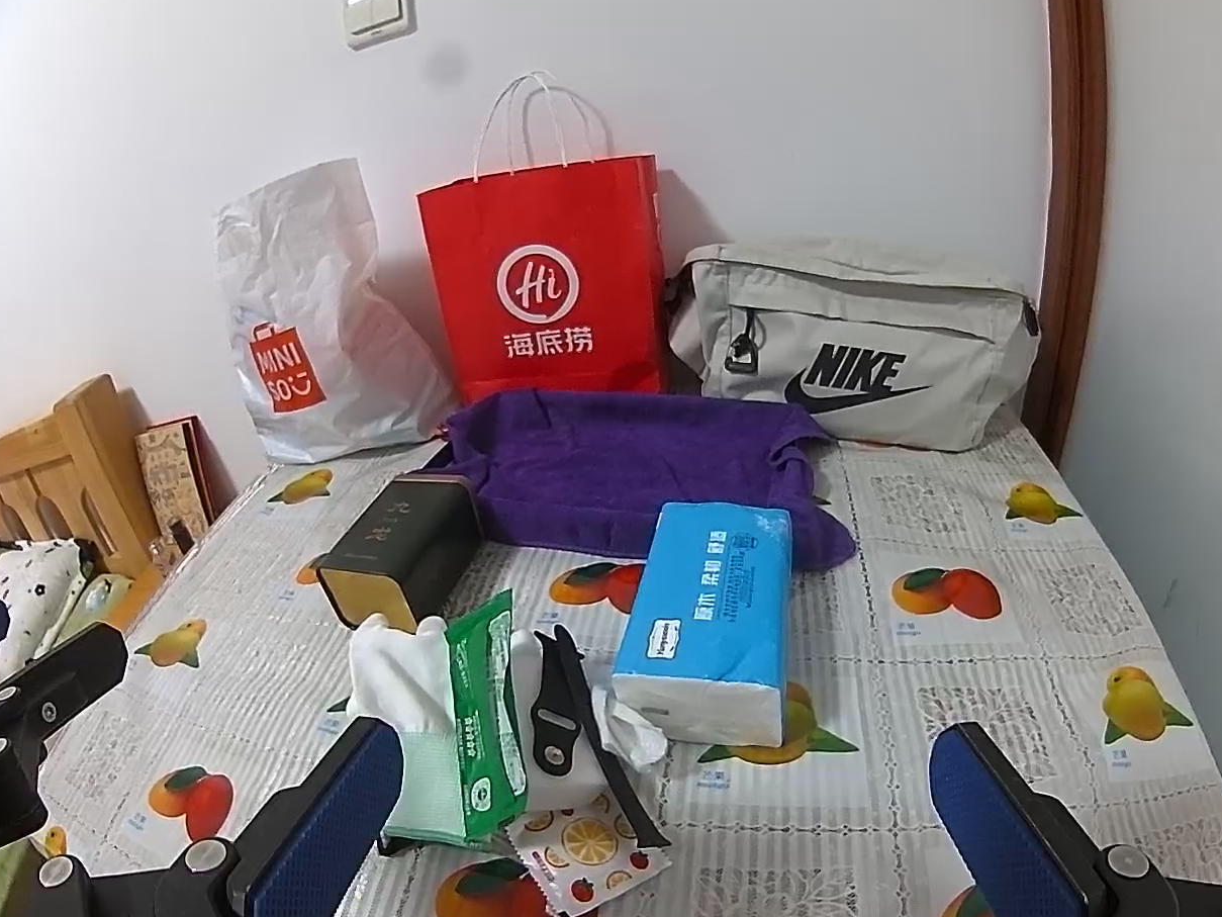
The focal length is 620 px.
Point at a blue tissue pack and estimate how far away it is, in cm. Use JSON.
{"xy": [707, 631], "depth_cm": 32.9}
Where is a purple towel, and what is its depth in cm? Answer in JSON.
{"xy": [572, 471], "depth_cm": 57.4}
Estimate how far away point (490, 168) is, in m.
0.610
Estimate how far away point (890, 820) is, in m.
0.288
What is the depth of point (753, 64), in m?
0.529
